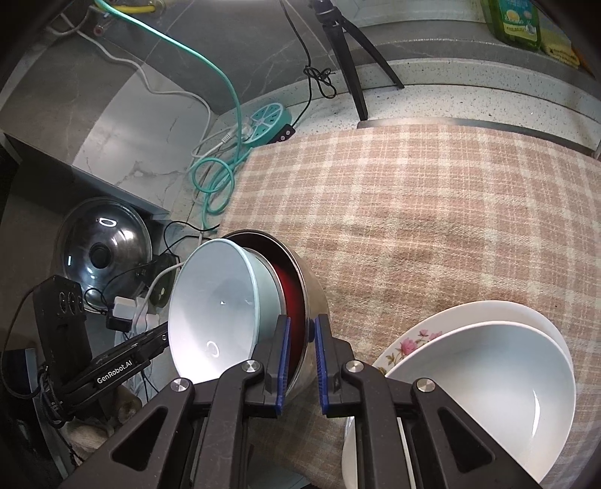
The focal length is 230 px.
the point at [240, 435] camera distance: 1.9 inches
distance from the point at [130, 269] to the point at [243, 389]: 23.4 inches
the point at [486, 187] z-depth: 6.3 inches
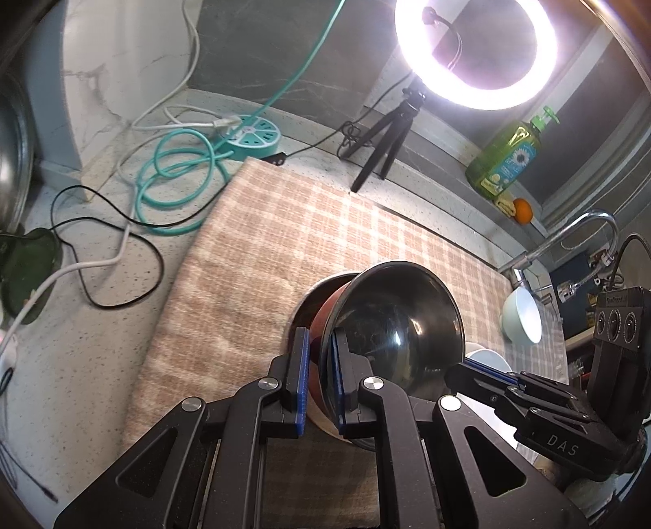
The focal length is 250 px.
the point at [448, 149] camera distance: 20.0 inches
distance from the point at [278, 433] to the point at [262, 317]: 6.7 inches
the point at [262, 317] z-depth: 9.1 inches
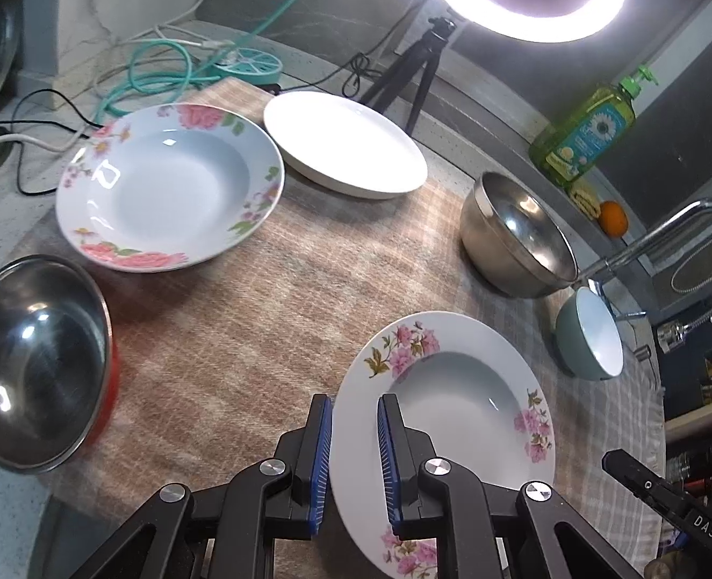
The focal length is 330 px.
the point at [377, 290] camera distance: 10.3 inches
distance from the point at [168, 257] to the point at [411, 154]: 11.1 inches
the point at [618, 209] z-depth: 18.5 inches
